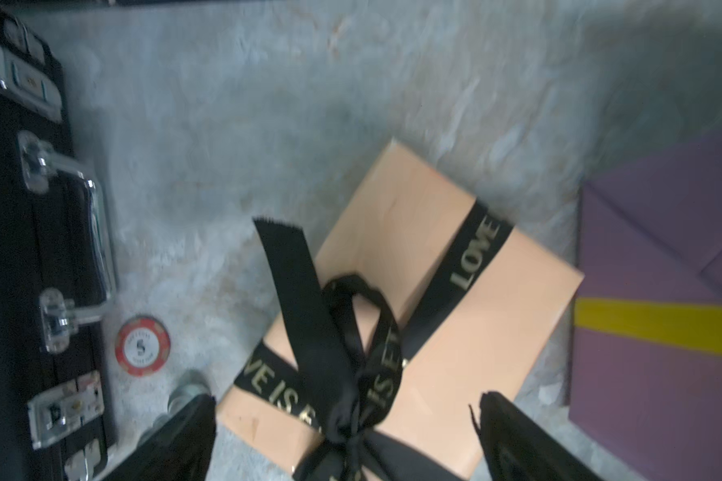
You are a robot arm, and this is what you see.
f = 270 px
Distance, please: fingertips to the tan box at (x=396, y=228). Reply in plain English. The distance separating the tan box at (x=396, y=228) from the fingertips is 3.4 in.
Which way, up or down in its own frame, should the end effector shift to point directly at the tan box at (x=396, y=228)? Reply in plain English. In the gripper frame, pointing straight at the tan box at (x=396, y=228) requires the gripper to move up.
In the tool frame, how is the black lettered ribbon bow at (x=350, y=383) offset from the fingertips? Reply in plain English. Measured from the fingertips in gripper coordinates, the black lettered ribbon bow at (x=350, y=383) lies 0.1 in right, 0.9 in down and 1.0 in forward.
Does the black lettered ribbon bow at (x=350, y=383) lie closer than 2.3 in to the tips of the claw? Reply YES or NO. YES
